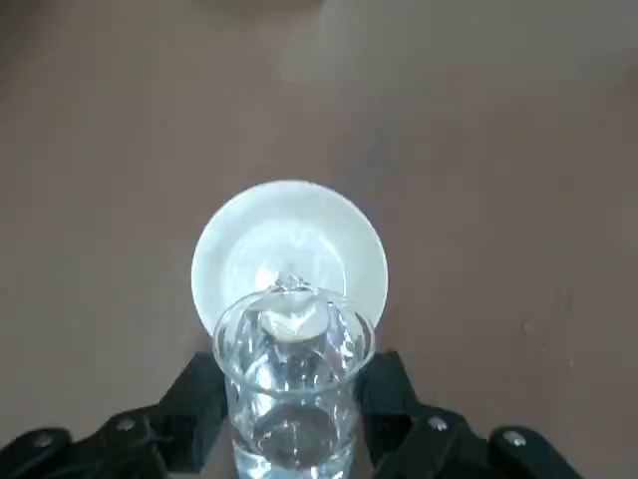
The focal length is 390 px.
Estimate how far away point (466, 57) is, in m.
0.358
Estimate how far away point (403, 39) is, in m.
0.352
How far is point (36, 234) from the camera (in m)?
0.260
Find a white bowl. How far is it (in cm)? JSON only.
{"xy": [297, 229], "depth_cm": 26.4}
